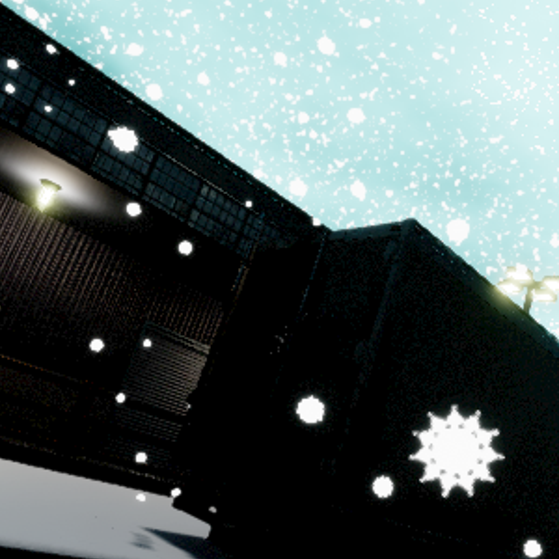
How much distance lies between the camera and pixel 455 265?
6.00 m

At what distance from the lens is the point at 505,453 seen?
21.3 feet

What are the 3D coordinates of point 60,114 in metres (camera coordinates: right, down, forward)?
(-4.47, -3.36, 13.64)

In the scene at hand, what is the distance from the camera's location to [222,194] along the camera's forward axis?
51.6ft

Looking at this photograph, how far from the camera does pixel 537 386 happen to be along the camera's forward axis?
6956 millimetres

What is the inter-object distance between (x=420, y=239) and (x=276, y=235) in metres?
11.1

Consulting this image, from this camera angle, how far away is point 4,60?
13113 millimetres

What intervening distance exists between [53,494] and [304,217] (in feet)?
36.2

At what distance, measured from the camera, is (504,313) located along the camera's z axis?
21.4 ft

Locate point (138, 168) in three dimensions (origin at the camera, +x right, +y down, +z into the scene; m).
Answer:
(-3.10, -2.44, 14.52)

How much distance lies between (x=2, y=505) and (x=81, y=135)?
973 centimetres

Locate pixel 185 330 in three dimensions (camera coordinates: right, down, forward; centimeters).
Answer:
(-249, 152, 1692)

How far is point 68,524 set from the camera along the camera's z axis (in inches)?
224

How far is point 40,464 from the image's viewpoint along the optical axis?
10.8 meters

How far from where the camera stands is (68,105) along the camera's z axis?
45.1ft
